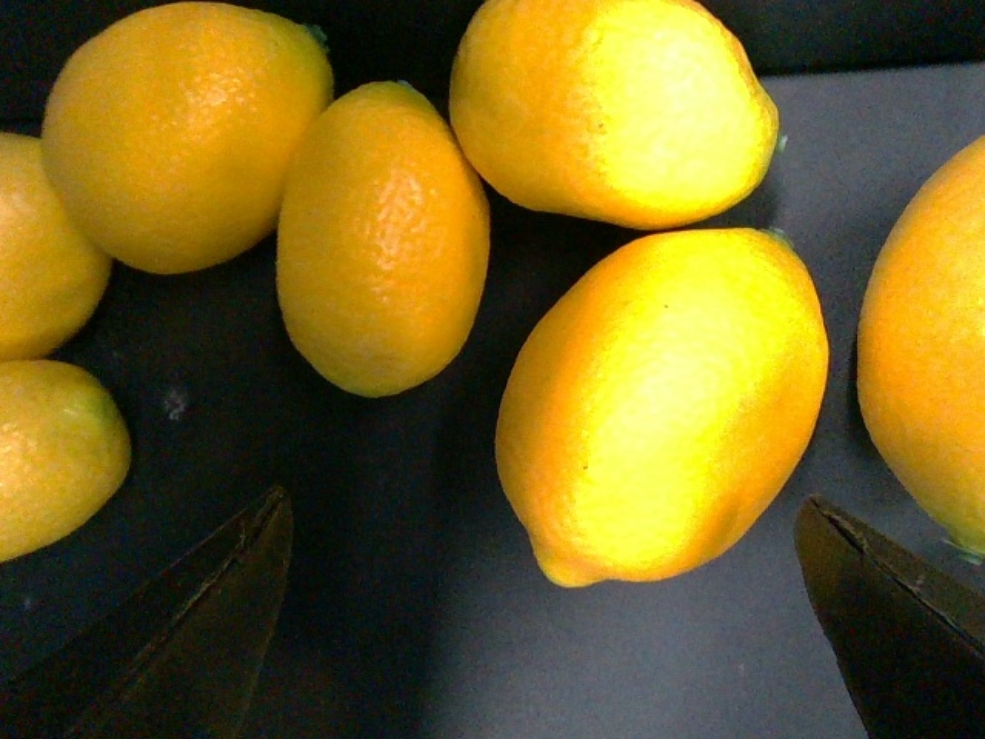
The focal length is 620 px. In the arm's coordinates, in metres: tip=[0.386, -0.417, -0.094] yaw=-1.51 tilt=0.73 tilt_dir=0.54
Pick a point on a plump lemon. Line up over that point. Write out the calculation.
Plump lemon: pixel (661, 402)
Where the gripper would land: (573, 504)
Gap right in the picture ≈ 0.016 m
Gap up in the picture ≈ 0.020 m
Picture right, in the arm's axes = (cos(yaw), sin(yaw)) = (cos(-1.51), sin(-1.51)) = (0.061, -0.998)
Picture up, in the arm's axes = (-sin(yaw), cos(yaw)) = (0.998, 0.061)
Move = gap right × picture right + gap up × picture up = 0.016 × (0.061, -0.998) + 0.020 × (0.998, 0.061) = (0.021, -0.015) m
Target = tip + move = (0.386, -0.417) + (0.021, -0.015) = (0.407, -0.432) m
Distance to move = √(0.021² + (-0.015)²) = 0.026 m
Lined up to begin with (within 0.02 m)? 0.026 ≥ 0.02, so no
